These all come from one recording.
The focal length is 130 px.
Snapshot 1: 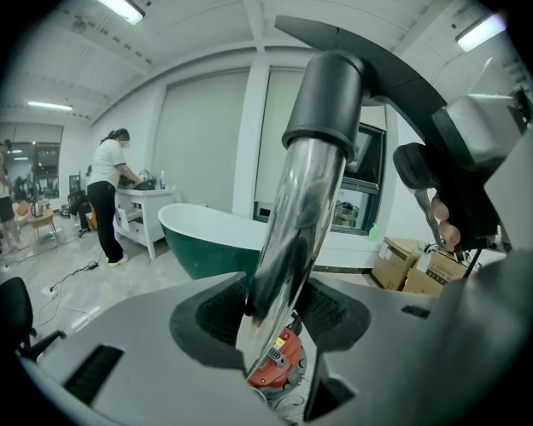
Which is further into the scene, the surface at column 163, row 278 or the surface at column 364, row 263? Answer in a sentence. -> Of the two, the surface at column 163, row 278 and the surface at column 364, row 263, the farther is the surface at column 364, row 263.
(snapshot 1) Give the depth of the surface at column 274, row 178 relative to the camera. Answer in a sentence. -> Along the camera's viewing axis, the surface at column 274, row 178 is 147 cm out.
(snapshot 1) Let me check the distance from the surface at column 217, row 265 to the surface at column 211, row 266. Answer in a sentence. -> The distance of the surface at column 217, row 265 from the surface at column 211, row 266 is about 4 cm.
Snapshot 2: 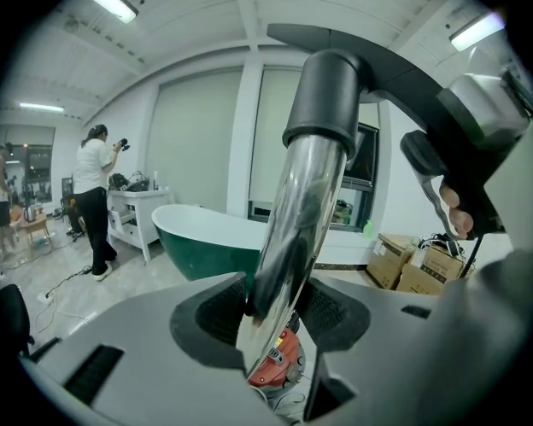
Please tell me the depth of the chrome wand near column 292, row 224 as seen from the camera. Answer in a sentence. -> The distance between the lens and the chrome wand near column 292, row 224 is 6 cm.
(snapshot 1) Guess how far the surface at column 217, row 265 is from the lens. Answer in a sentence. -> Seen from the camera, the surface at column 217, row 265 lies at a depth of 81 cm.
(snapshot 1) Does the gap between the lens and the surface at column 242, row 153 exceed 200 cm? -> No.
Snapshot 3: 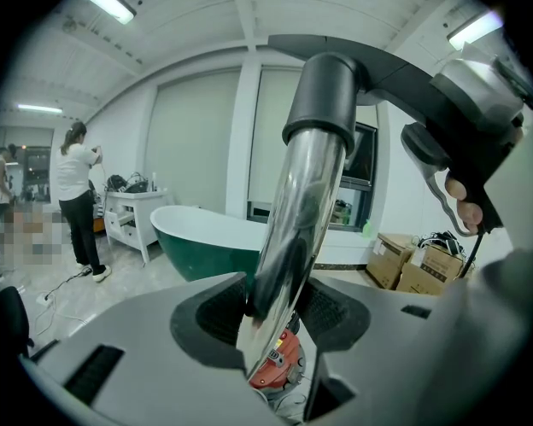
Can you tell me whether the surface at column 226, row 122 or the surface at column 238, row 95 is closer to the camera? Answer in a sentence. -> From the camera's viewpoint, the closer of the surface at column 226, row 122 and the surface at column 238, row 95 is the surface at column 238, row 95.
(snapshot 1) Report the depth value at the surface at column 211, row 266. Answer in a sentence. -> The image puts the surface at column 211, row 266 at a depth of 82 cm.
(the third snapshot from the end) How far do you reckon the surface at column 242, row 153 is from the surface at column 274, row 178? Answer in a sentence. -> The vector from the surface at column 242, row 153 to the surface at column 274, row 178 has a length of 46 cm.
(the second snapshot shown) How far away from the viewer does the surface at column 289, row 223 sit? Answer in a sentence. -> Measured from the camera, the surface at column 289, row 223 is 6 cm away.
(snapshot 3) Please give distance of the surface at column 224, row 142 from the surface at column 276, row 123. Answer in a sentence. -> Between the surface at column 224, row 142 and the surface at column 276, row 123, the distance is 66 cm.
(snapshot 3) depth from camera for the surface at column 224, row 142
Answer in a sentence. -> The camera is separated from the surface at column 224, row 142 by 141 cm.
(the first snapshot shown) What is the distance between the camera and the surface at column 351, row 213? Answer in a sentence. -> The surface at column 351, row 213 is at a depth of 153 cm.
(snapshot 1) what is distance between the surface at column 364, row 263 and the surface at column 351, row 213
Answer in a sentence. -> A straight line from the surface at column 364, row 263 to the surface at column 351, row 213 would be 68 cm long.
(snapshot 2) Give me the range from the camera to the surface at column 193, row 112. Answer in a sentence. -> Measured from the camera, the surface at column 193, row 112 is 134 cm away.
